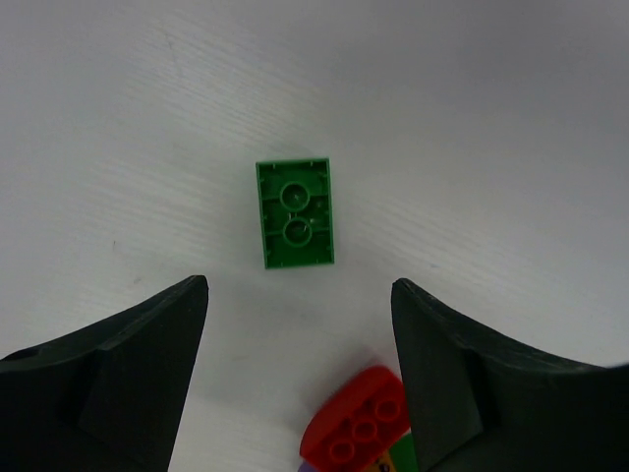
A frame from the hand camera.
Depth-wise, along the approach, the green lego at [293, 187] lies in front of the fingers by 41 millimeters.
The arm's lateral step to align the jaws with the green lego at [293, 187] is 2 millimeters to the left.
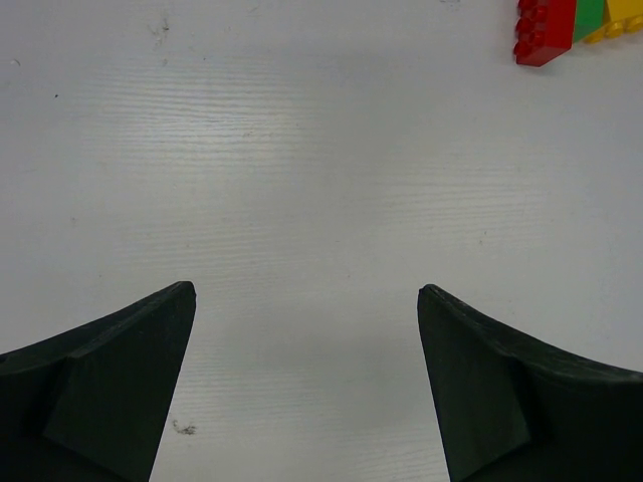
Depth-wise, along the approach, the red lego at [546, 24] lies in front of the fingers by 187 millimeters.
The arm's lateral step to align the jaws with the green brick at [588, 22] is 180 millimeters to the right.
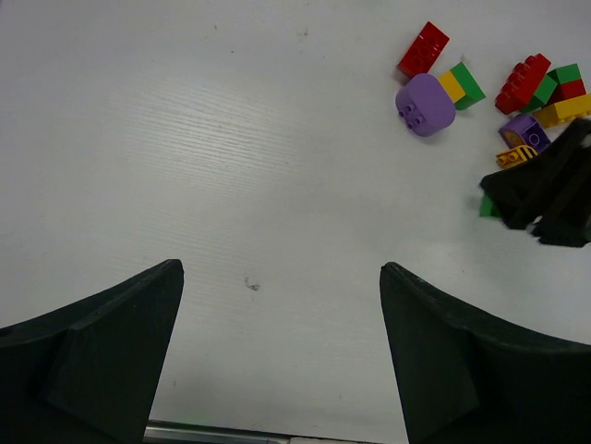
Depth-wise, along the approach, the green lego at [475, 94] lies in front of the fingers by 272 millimeters.
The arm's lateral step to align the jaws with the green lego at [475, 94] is 200 millimeters to the right.
